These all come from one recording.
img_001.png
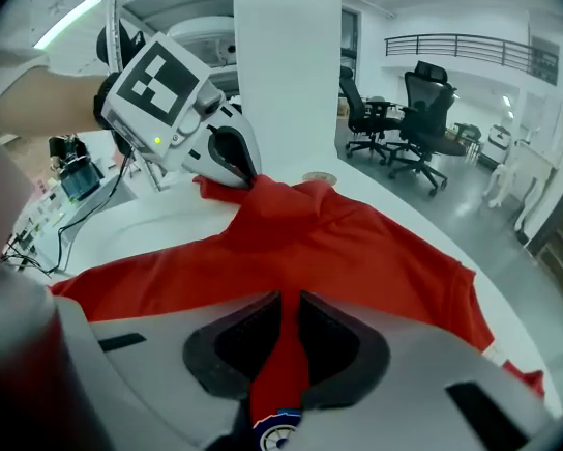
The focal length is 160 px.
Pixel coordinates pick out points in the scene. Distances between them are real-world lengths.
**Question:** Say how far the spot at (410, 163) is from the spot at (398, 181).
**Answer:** Around 13.4 inches.

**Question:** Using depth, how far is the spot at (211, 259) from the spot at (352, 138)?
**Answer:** That's roughly 108.4 inches.

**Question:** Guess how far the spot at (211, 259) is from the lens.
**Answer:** I'd say 5.5 inches.

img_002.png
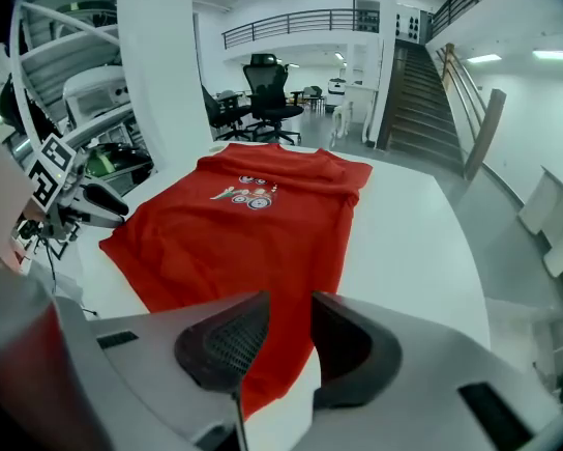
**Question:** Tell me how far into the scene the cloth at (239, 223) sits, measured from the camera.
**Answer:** 9.1 inches.

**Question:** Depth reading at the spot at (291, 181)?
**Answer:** Maybe 11.4 inches.

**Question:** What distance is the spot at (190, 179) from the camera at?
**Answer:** Estimated at 13.6 inches.

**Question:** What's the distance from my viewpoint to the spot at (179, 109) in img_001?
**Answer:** Roughly 3.8 inches.

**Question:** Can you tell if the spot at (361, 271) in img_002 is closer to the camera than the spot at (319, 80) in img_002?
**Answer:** Yes.

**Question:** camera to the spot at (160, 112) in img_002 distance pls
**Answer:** 16.7 inches.

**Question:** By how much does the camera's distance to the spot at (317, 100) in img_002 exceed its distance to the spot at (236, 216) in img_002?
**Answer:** About 153.7 inches.

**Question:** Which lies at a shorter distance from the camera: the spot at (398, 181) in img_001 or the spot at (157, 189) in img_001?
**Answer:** The spot at (157, 189) in img_001.

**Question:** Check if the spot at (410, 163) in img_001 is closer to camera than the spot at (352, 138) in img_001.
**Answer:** Yes.

